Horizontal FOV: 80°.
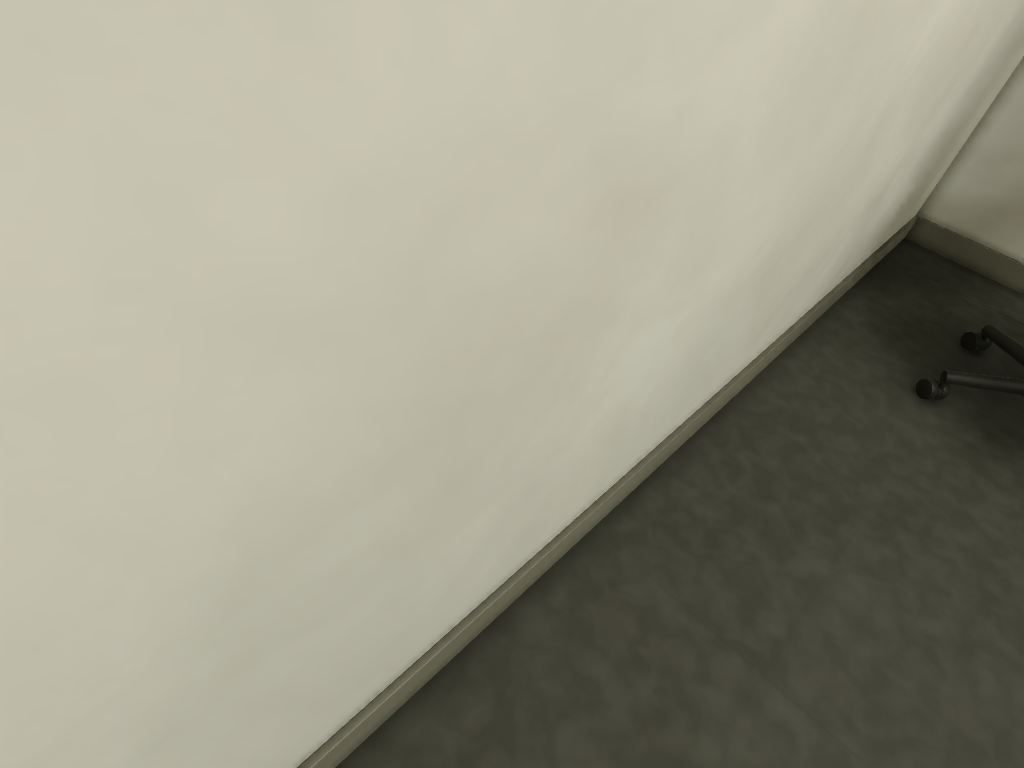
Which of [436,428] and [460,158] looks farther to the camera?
[436,428]

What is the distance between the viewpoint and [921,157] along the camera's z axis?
1.388 metres

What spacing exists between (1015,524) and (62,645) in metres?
1.524

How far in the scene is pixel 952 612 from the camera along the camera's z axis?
3.414 ft

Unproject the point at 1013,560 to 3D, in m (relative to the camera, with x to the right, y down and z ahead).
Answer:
(0.940, 0.331, 1.139)

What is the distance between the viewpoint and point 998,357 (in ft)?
5.280

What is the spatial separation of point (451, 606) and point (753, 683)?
1.608ft

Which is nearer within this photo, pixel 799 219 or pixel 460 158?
pixel 460 158

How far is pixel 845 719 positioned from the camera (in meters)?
0.888

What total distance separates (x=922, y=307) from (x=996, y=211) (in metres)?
0.434

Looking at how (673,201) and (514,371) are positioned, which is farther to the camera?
(673,201)

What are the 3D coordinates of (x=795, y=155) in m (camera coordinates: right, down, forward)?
(0.332, -0.267, 0.710)

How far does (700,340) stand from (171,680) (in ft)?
2.453

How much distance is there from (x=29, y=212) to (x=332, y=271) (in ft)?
0.402

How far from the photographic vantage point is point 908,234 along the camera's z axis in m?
2.015

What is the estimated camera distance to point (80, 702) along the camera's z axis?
0.344 meters

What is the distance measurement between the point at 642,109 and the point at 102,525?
1.302ft

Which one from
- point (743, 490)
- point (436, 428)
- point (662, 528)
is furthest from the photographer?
point (743, 490)

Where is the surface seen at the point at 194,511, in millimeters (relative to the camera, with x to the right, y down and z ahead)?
(-168, 67, 321)

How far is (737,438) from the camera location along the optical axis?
126.1 cm

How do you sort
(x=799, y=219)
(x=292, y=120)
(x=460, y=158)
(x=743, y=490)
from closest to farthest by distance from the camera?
(x=292, y=120) → (x=460, y=158) → (x=799, y=219) → (x=743, y=490)

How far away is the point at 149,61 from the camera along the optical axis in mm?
189

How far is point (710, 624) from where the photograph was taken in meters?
0.962
